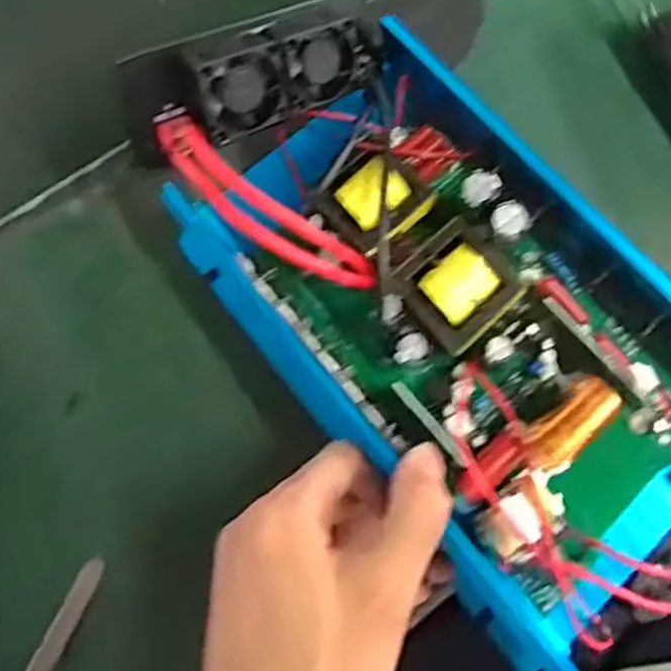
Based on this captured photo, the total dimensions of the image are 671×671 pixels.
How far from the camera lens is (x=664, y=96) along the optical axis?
365 millimetres

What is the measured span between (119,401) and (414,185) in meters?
0.184

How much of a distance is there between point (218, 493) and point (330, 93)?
203mm

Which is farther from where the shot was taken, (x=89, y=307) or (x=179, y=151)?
(x=89, y=307)

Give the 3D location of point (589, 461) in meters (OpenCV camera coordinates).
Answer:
(0.116, 0.052, 0.331)

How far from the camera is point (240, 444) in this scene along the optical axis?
0.386 metres

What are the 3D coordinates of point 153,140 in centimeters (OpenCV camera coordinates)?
(-8.1, -9.1, 32.4)

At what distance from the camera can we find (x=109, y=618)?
1.283ft

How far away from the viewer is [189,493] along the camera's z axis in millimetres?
389

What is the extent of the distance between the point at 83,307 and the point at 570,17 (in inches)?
12.51

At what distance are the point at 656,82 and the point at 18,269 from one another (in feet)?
1.186

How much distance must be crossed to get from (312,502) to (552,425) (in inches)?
3.92

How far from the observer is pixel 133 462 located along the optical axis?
393 millimetres

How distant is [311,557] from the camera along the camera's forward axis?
0.932ft

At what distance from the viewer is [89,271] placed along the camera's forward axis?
396 mm

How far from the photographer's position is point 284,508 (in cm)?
29.5

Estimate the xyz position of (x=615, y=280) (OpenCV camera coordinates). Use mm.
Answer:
(136, -28, 333)

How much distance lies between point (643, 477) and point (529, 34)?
25.0 centimetres

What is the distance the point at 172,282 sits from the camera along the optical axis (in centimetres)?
39.2
